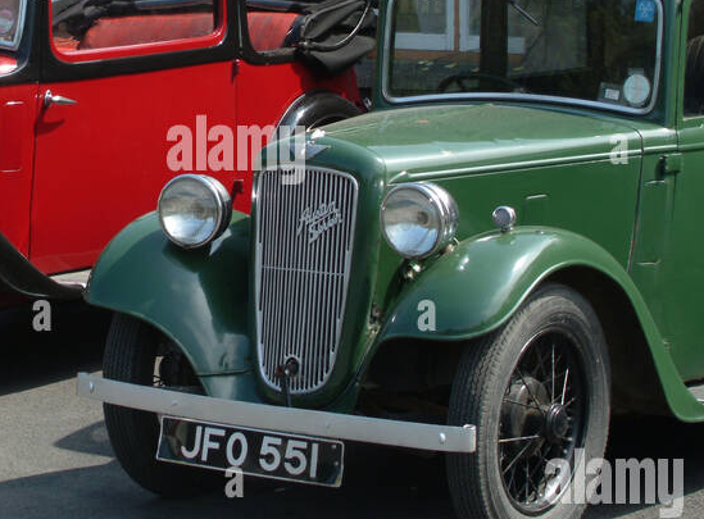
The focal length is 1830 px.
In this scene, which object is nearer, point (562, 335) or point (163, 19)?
point (562, 335)

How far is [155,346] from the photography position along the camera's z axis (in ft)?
18.6

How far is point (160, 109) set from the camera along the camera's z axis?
7851 mm

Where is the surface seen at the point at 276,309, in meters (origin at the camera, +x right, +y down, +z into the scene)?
(-0.22, 0.15, 5.43)

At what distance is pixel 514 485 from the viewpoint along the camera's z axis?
5405 mm

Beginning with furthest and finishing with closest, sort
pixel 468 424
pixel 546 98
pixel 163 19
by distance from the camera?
pixel 163 19 → pixel 546 98 → pixel 468 424

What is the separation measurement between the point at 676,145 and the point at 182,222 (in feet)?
5.23

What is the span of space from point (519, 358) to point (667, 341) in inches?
34.1

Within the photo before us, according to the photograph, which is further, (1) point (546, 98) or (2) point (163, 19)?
(2) point (163, 19)

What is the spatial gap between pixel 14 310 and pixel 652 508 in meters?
4.19

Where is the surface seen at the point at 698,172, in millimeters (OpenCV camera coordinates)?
(1114, -282, 5980)

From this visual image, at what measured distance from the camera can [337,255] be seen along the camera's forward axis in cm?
531

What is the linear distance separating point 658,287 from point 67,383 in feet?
8.87

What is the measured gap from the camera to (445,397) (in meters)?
5.76

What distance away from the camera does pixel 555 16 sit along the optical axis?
6117mm

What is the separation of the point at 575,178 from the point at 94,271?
4.96 ft

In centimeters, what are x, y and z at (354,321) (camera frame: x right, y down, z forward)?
(1, 18, 527)

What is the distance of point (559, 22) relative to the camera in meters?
6.11

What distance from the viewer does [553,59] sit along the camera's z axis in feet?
20.0

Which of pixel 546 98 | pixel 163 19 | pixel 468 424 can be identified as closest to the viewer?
pixel 468 424

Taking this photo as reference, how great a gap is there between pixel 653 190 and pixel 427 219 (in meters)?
0.99

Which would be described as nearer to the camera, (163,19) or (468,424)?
(468,424)

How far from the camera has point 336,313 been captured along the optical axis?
5.31m
